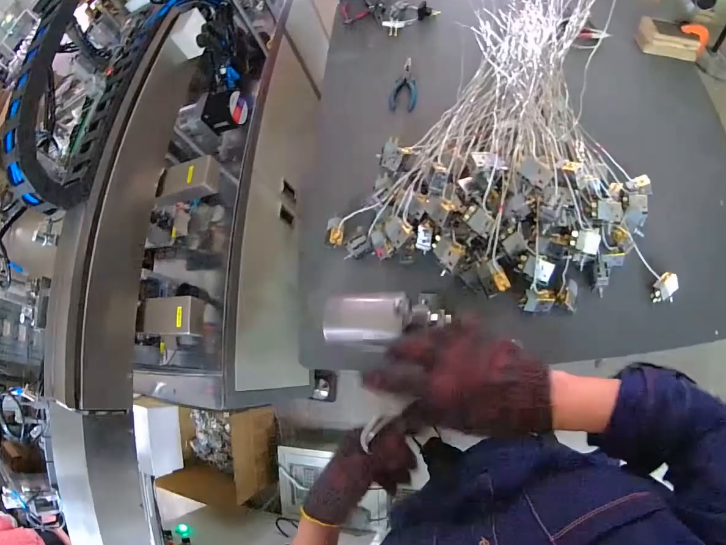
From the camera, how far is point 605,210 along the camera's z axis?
485 mm

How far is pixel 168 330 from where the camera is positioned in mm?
594

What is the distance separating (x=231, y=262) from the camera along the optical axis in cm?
85.8

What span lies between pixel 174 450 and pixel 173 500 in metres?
0.623

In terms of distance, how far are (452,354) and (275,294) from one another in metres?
0.836

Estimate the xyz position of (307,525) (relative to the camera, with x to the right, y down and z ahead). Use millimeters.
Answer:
(-70, 284, 350)

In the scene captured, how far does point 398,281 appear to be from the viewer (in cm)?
65.0

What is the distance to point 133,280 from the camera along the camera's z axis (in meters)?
0.605

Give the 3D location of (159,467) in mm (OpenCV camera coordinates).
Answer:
(-484, 450, 692)

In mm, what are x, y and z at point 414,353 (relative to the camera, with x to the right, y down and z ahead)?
(46, 75, 341)

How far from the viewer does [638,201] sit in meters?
0.523

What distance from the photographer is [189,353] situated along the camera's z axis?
848mm

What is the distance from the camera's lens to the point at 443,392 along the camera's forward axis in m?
0.294

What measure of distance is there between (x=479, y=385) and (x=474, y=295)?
0.344 meters

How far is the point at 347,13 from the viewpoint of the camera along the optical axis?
85.9 cm
